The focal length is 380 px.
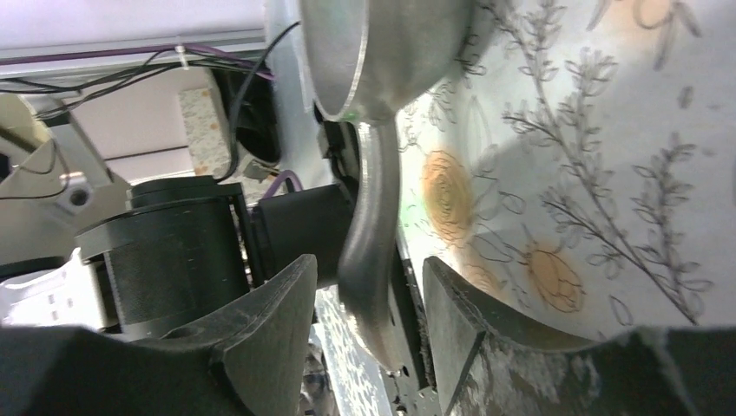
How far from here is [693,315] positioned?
71mm

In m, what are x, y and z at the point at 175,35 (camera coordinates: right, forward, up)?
(-0.246, 0.468, 0.222)

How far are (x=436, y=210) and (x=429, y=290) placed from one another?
0.144 ft

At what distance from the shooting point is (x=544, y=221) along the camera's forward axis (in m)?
0.102

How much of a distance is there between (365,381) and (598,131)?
1.188 feet

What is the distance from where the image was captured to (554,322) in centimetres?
10.7

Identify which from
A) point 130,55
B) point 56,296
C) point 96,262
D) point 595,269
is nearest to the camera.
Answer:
point 595,269

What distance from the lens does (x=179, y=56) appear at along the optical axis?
1.545 ft

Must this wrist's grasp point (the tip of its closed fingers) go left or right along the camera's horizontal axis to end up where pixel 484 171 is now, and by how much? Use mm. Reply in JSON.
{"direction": "right", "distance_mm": 38}

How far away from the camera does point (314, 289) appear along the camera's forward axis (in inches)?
5.28

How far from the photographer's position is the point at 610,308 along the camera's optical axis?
0.088m

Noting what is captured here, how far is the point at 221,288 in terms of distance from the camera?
180 millimetres

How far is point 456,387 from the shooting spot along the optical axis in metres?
0.085

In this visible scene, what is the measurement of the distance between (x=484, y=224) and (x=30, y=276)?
37.0 cm

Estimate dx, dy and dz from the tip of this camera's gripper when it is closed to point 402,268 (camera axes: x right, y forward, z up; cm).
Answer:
(1.8, 6.1, -1.3)

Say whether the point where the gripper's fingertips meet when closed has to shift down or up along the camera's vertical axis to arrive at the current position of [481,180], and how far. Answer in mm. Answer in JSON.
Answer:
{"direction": "up", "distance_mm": 29}

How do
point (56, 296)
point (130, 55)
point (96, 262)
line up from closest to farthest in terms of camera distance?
point (96, 262) < point (56, 296) < point (130, 55)

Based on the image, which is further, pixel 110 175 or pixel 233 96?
pixel 110 175

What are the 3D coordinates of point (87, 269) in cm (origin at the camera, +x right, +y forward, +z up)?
(-15.4, 20.0, -3.1)

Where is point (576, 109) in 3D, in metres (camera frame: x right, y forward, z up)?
(0.047, 0.085, 0.023)

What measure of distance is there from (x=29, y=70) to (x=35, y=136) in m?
3.922

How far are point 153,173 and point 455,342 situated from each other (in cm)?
213.1

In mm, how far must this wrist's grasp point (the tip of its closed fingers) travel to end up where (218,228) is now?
85

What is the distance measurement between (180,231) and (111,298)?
0.058m

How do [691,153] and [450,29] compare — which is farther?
[450,29]

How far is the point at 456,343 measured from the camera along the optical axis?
0.281 feet
